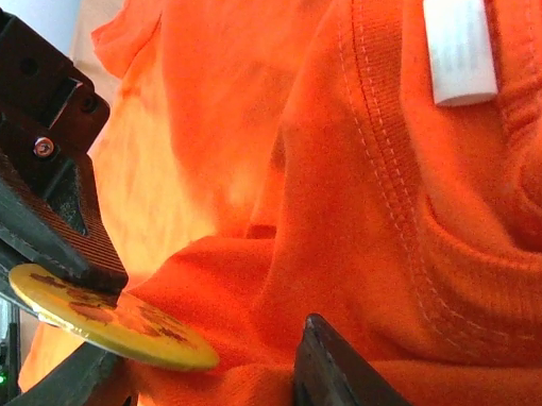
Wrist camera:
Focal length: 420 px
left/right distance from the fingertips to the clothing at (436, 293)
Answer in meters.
right by 0.043

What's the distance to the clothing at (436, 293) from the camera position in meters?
0.084

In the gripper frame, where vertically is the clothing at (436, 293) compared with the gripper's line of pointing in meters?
up by 0.015

